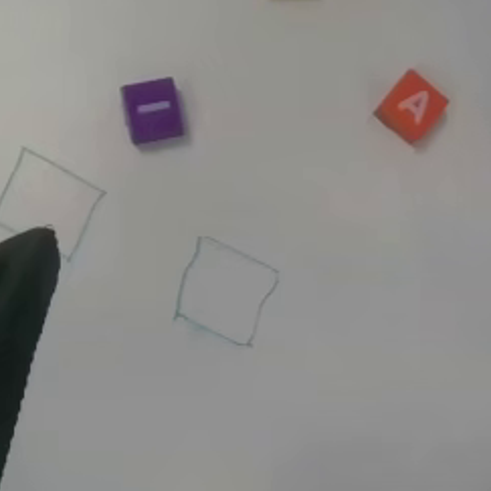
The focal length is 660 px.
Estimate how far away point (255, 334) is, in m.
0.375
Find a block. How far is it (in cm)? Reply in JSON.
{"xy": [411, 108], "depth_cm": 37.2}
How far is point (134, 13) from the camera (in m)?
0.376
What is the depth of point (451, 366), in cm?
38.4
